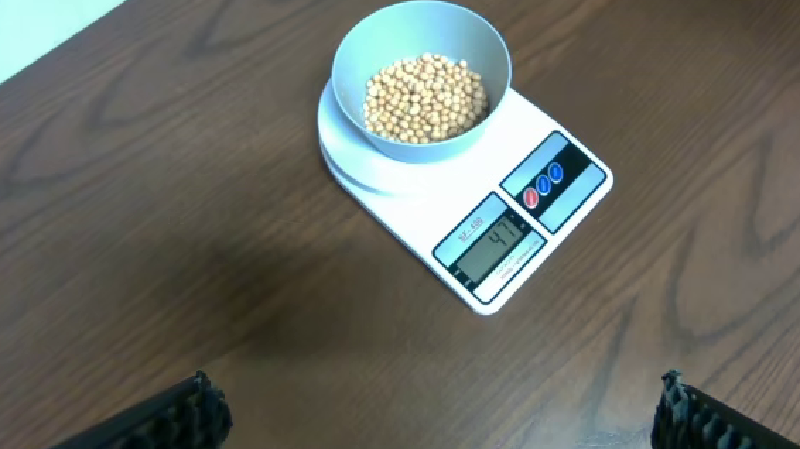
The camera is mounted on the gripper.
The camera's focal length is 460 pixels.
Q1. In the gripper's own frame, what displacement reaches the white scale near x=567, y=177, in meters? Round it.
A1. The gripper should go 0.10m to the right, 0.03m down and 0.27m forward.

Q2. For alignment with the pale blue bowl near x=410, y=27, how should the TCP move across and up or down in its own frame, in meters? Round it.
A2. Move 0.02m to the left and 0.07m up.

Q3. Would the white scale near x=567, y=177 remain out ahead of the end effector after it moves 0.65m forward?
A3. no

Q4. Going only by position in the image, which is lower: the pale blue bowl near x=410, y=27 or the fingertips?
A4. In the image, the fingertips appear lower than the pale blue bowl near x=410, y=27.

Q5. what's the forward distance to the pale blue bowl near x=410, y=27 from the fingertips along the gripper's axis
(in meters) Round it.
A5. About 0.31m, forward only.

